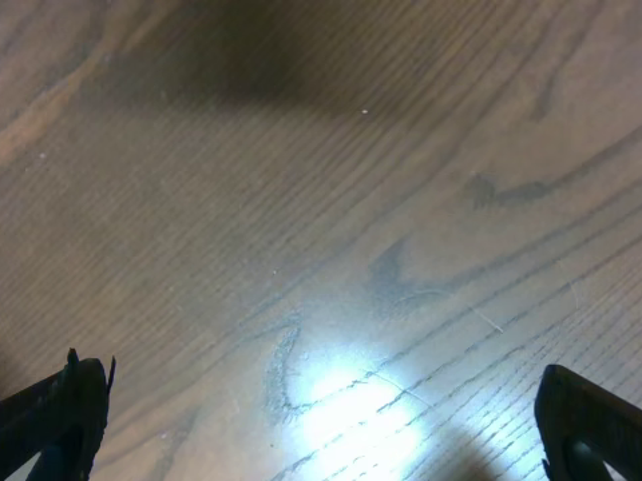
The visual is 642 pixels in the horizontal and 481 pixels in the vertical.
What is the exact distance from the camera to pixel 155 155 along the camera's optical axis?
24.7cm

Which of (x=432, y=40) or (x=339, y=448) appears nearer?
(x=432, y=40)

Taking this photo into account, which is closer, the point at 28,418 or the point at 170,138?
the point at 28,418

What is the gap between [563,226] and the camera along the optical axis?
24.1 cm

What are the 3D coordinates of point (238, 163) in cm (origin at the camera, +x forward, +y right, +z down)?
(24.5, -4.6, -4.3)

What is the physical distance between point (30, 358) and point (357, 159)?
231 mm

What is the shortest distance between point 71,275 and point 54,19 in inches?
5.77

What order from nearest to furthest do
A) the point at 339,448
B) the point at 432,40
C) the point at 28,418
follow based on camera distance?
the point at 28,418
the point at 432,40
the point at 339,448

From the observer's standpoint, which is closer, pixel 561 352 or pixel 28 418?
pixel 28 418

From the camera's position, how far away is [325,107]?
0.239 metres

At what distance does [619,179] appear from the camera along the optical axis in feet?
0.776

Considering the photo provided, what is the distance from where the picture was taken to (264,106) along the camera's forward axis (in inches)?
9.48

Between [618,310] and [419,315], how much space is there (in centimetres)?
11.3

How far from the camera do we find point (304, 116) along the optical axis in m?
0.240

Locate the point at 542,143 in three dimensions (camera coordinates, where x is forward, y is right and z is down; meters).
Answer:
(0.236, 0.121, -0.053)

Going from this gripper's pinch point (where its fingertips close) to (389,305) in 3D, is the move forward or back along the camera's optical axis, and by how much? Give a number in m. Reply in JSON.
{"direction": "forward", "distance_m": 0.155}

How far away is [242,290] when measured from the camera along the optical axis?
0.829 feet

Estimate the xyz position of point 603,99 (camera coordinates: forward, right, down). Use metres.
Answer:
(0.232, 0.153, -0.076)

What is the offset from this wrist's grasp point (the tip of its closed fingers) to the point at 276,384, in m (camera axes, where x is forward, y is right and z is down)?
(0.163, -0.026, 0.051)

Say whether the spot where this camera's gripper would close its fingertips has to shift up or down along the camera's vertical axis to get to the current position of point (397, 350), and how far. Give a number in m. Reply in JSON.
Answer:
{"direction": "down", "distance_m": 0.030}

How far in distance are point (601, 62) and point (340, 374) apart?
0.225 metres

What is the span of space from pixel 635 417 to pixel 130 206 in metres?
0.247

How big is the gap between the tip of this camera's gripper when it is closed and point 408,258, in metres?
0.161

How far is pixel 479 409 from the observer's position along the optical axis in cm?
25.4

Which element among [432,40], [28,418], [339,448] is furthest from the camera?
[339,448]

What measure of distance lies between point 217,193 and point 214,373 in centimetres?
10.7

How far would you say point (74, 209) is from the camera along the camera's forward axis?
0.252m
